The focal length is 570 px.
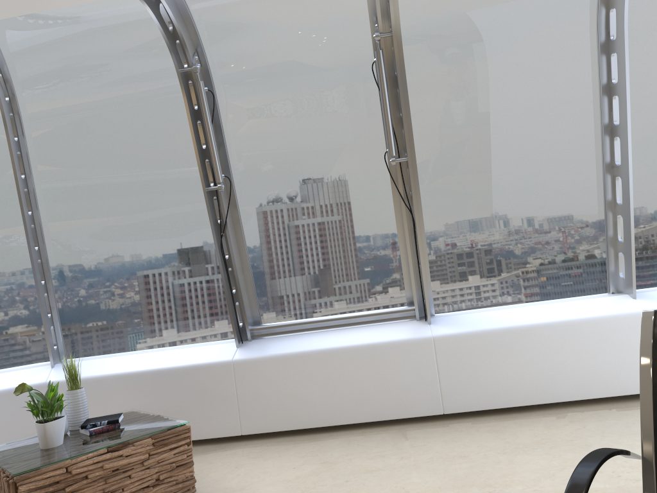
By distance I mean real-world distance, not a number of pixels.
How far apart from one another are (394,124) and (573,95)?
1.36 m

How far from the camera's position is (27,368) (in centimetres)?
480

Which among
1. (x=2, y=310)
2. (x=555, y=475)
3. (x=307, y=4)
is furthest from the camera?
(x=2, y=310)

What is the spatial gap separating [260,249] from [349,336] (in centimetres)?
103

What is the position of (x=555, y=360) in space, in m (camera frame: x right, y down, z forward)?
(1.64, 0.82, 4.12)

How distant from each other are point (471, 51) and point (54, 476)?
12.5 ft

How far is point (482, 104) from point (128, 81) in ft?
8.92

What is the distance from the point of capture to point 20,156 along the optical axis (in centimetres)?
458

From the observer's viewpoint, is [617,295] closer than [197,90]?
No

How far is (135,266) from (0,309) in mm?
1182

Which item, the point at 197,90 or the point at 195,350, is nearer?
the point at 197,90

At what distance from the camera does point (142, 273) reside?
483 centimetres

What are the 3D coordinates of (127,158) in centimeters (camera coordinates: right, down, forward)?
(-162, -71, 459)

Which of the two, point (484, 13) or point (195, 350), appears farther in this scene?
point (195, 350)

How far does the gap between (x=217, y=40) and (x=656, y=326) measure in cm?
355

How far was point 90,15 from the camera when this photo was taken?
13.1 feet

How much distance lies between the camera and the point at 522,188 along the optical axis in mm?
4431

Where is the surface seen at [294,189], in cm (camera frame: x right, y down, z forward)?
(-27, -46, 456)

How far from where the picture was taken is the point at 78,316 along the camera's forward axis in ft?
16.3

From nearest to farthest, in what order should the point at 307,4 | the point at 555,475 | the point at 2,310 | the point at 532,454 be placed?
the point at 555,475 → the point at 532,454 → the point at 307,4 → the point at 2,310

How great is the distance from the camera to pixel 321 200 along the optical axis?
4567mm

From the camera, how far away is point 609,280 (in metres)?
4.54

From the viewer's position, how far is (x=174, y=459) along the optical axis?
131 inches
